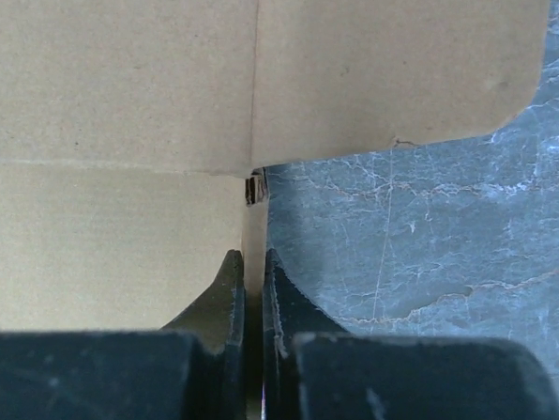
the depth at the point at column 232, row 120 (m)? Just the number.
0.153
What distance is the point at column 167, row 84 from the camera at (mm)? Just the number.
146
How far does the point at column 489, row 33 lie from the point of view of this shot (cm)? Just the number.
15.6
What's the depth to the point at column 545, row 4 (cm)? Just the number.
15.7
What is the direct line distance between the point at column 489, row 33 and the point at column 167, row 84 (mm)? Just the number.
122
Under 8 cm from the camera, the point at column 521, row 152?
no
